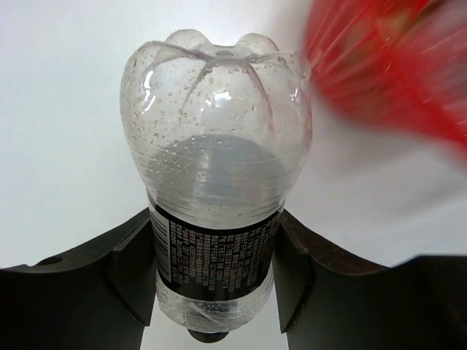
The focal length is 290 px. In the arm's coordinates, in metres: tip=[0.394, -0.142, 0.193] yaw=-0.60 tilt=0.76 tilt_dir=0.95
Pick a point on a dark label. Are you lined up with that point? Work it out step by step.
Dark label: pixel (205, 264)
Going straight down, the gripper lands at: (217, 209)
Offset right in the picture ≈ -0.004 m
Offset up in the picture ≈ -0.009 m
Picture right, in the arm's axes = (cos(yaw), sin(yaw)) = (cos(-0.60), sin(-0.60)) = (0.825, -0.565)
Picture up, in the arm's axes = (-sin(yaw), cos(yaw)) = (0.565, 0.825)
Move = offset right * picture right + offset up * picture up = -0.004 * (0.825, -0.565) + (-0.009) * (0.565, 0.825) = (-0.008, -0.005) m
Target = tip + move = (0.394, -0.142) + (-0.008, -0.005) = (0.386, -0.147) m
Length of the move = sqrt((-0.008)^2 + (-0.005)^2) = 0.009 m
Lined up (within 0.02 m)? 0.009 < 0.02, so yes
